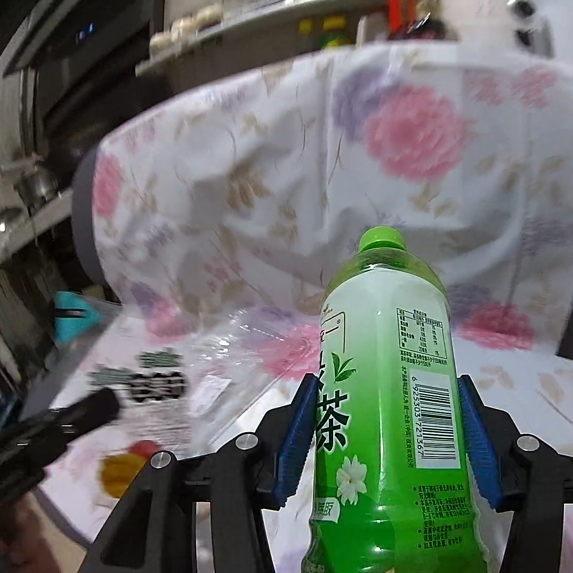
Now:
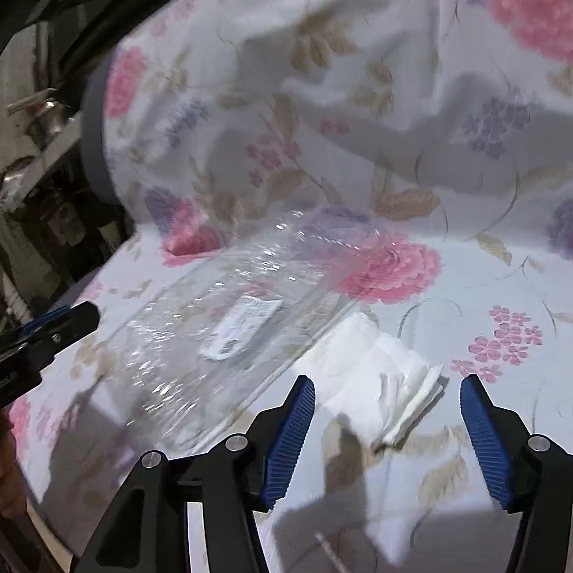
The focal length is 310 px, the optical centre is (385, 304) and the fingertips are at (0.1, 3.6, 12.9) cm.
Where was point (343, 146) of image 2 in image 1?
[270, 263]
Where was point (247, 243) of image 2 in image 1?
[209, 332]
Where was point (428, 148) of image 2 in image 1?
[325, 265]
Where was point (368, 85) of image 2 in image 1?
[280, 221]
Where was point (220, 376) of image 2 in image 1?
[196, 427]
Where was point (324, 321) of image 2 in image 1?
[256, 393]
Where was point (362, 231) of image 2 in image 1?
[289, 324]
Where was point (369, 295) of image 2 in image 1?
[286, 375]
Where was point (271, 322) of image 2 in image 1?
[224, 394]
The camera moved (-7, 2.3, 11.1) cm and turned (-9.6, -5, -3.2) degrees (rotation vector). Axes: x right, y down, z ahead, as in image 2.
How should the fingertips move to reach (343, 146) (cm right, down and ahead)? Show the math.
In image 1: (270, 263)
Lens distortion: too large to triangulate
Depth by eye ≈ 24.5 cm
Right of the camera ≈ -3.7 cm
Down from the camera ≈ -14.0 cm
From the fingertips = (right, down, depth) - fingertips = (-3.7, -14.0, 24.5) - (0.1, 3.6, 12.9) = (-3.8, -17.6, 11.6) cm
Is that point where the fingertips would close? no
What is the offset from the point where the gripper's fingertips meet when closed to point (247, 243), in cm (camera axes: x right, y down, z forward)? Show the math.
In image 1: (209, 332)
Lens distortion: too large to triangulate
Depth by eye ≈ 29.1 cm
Right of the camera ≈ -14.3 cm
Down from the camera ≈ -6.3 cm
From the fingertips = (right, down, depth) - fingertips = (-14.3, -6.3, 29.1) - (0.1, 3.6, 12.9) = (-14.4, -9.9, 16.2) cm
Is that point where the fingertips would close? no
